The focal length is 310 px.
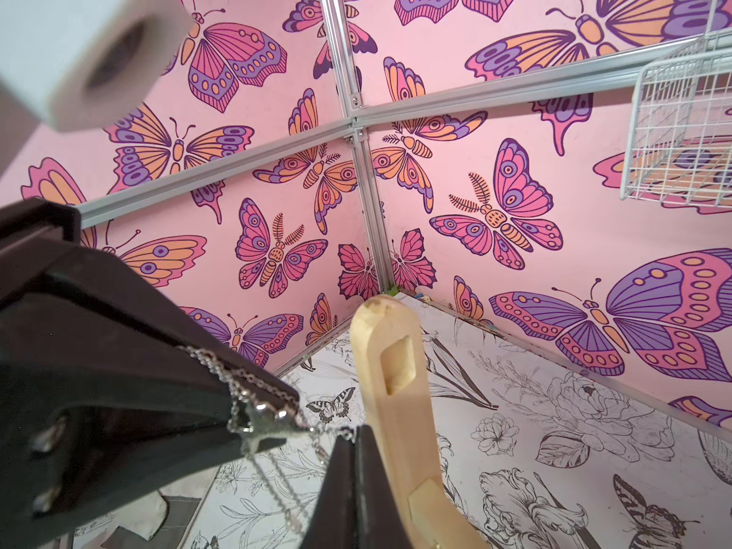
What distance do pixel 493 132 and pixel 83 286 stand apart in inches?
20.90

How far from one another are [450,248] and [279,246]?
1.186 ft

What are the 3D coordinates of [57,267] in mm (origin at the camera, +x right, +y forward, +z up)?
(-72, 69, 1)

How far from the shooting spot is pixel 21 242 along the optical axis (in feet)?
0.24

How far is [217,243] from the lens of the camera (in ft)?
1.87

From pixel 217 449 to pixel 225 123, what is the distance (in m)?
0.57

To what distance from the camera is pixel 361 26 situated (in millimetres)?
576

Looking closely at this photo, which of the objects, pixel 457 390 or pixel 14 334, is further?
pixel 457 390

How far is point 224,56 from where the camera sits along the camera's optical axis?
506 mm

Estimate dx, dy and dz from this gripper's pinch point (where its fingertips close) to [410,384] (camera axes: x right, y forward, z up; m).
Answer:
(0.022, 0.034, 0.006)

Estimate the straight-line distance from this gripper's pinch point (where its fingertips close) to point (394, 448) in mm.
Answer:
50

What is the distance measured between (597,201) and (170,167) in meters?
0.64

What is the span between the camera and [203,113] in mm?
508

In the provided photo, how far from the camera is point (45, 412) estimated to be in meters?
0.06

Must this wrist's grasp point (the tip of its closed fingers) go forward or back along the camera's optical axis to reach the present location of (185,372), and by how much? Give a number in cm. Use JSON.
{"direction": "back", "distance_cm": 1.7}

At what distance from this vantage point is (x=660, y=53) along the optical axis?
11.60 inches

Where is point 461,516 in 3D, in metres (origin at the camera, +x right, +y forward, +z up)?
(0.043, 0.145, -0.104)

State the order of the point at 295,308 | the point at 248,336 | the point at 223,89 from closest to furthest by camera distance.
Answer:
the point at 223,89 < the point at 248,336 < the point at 295,308

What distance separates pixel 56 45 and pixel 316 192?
2.134 feet

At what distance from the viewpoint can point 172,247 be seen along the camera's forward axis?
1.719 feet

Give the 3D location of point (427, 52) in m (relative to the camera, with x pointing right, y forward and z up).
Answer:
(0.098, 0.502, 0.338)

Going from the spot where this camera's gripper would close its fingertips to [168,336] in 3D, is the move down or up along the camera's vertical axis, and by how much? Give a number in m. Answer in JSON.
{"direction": "up", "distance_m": 0.034}

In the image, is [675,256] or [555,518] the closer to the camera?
[555,518]

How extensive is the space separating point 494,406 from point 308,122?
23.33 inches

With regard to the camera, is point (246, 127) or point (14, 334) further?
point (246, 127)

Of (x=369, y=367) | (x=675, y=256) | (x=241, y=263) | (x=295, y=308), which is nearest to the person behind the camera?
(x=369, y=367)

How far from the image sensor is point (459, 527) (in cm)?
14.2
